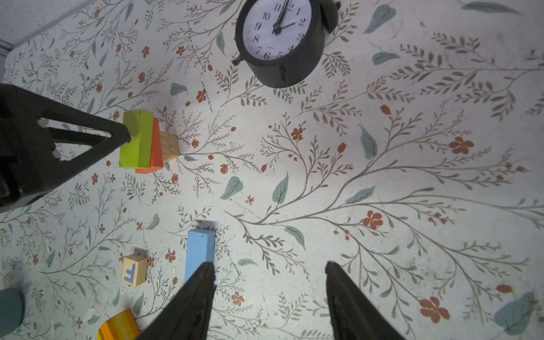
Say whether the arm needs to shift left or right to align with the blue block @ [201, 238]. left
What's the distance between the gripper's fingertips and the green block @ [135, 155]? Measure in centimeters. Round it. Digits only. 19
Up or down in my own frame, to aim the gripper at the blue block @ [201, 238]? down
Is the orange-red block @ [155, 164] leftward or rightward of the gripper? left
